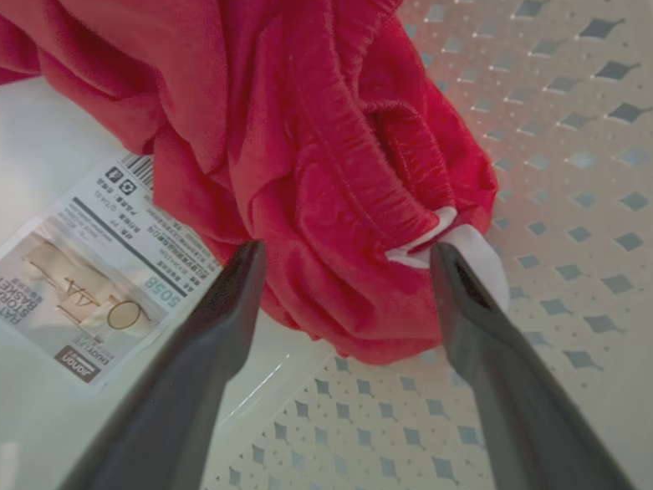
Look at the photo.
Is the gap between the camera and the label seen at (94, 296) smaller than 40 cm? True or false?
True.
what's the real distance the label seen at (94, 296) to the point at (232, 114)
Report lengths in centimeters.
I get 9.7 cm.
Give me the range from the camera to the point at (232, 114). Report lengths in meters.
Depth: 0.119 m.
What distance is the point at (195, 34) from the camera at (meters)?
That's 0.102 m.
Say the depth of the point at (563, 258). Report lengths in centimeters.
That's 13.8 cm.
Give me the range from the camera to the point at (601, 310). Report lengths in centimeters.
Close to 12.3 cm.
